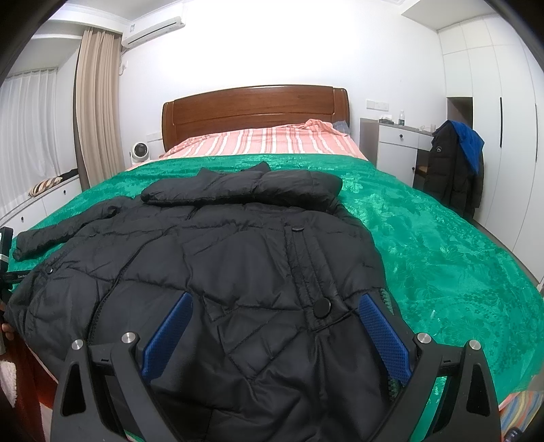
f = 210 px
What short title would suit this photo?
Jacket laid out in a bedroom
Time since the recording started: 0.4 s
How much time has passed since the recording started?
0.4 seconds have passed since the recording started.
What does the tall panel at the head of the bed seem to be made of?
It seems to be made of wood.
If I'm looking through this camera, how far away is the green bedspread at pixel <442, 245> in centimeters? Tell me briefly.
Depth: 27.8 centimetres.
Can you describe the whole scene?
A black quilted jacket is spread out on a green cover in a bedroom, with dark gripper jaws at the bottom of the view. Behind it are striped bedding and a brown headboard against a white wall. Curtains hang on the left, and white cabinets and a dark coat are on the right.
